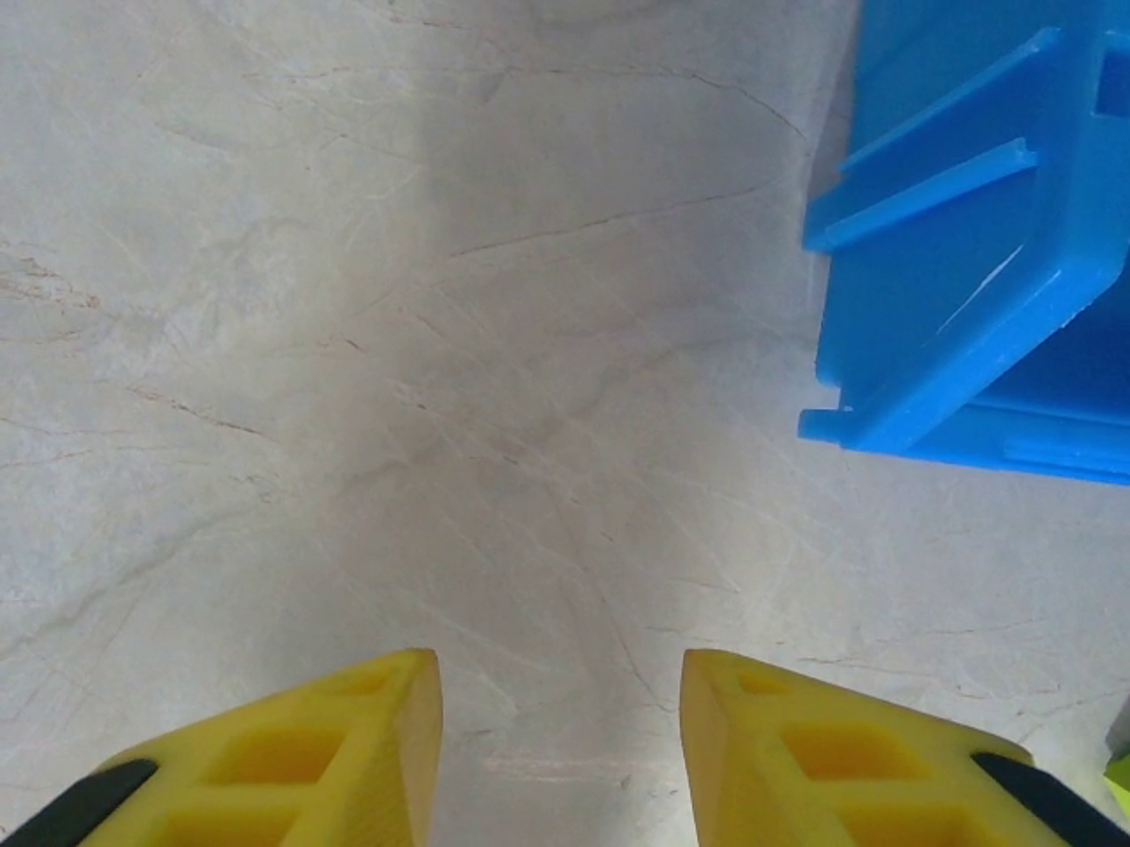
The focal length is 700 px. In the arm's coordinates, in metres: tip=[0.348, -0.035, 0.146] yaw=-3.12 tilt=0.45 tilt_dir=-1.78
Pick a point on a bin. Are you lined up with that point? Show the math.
Bin: at (954, 265)
Where the gripper would land: (513, 532)
Offset right in the image ≈ 0.090 m
Offset up in the image ≈ 0.068 m
Image right, in the arm's axes = (cos(yaw), sin(yaw)) = (cos(-3.12), sin(-3.12)) = (-1.000, -0.022)
Image up, in the arm's axes = (-sin(yaw), cos(yaw)) = (0.022, -1.000)
Move = offset right × image right + offset up × image up = 0.090 × (-1.000, -0.022) + 0.068 × (0.022, -1.000) = (-0.089, -0.070) m
Target = tip + move = (0.348, -0.035) + (-0.089, -0.070) = (0.259, -0.105) m
Length of the move = √((-0.089)² + (-0.070)²) = 0.113 m
Lined up (within 0.02 m)? 0.113 ≥ 0.02, so no
